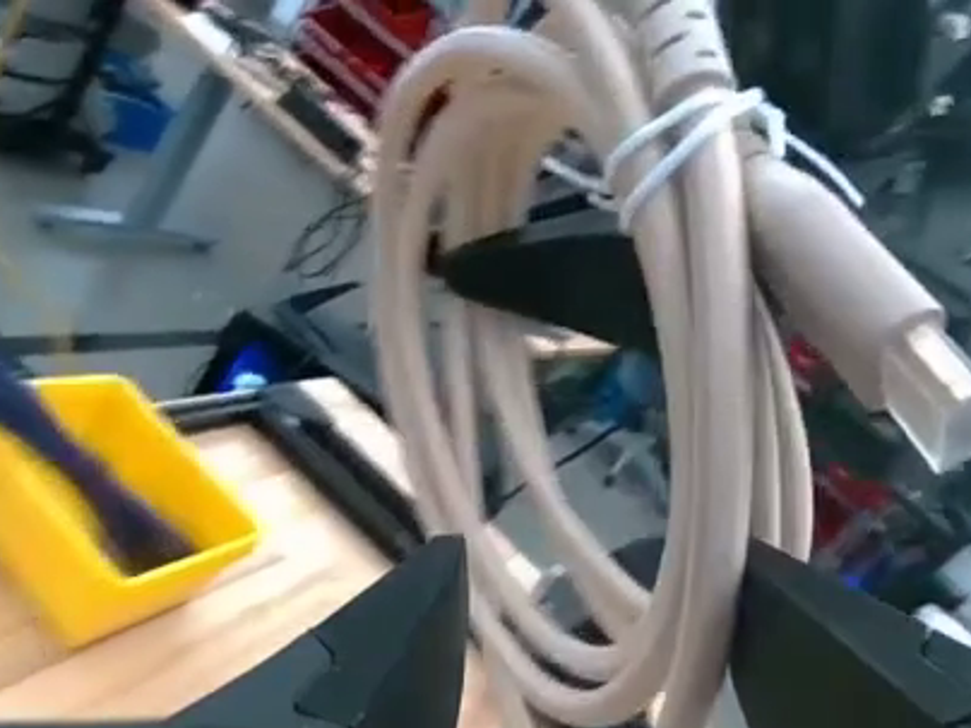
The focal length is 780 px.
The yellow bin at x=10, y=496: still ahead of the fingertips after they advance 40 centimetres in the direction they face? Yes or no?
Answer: no
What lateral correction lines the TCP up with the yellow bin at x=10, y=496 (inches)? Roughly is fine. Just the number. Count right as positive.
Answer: -11
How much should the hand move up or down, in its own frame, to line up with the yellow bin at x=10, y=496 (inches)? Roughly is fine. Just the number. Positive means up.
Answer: -4
